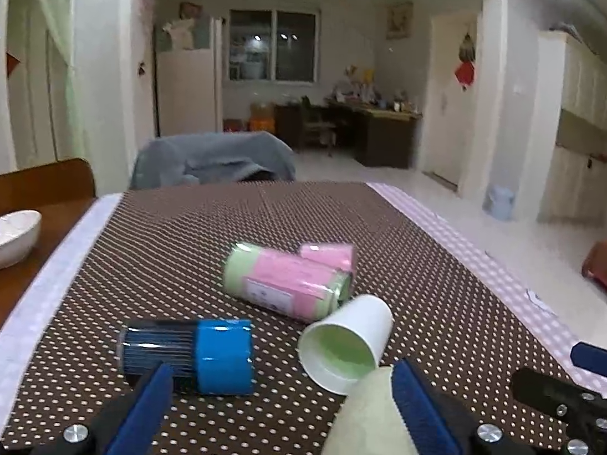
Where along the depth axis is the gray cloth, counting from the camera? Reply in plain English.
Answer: The picture puts the gray cloth at a depth of 98.4 centimetres.
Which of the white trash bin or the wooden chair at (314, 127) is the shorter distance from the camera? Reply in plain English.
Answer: Between the white trash bin and the wooden chair at (314, 127), the one more in the foreground is the white trash bin.
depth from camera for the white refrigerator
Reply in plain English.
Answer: The camera sees the white refrigerator at a depth of 327.7 centimetres.
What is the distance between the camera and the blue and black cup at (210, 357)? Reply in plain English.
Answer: Along the camera's viewing axis, the blue and black cup at (210, 357) is 25.6 centimetres out.
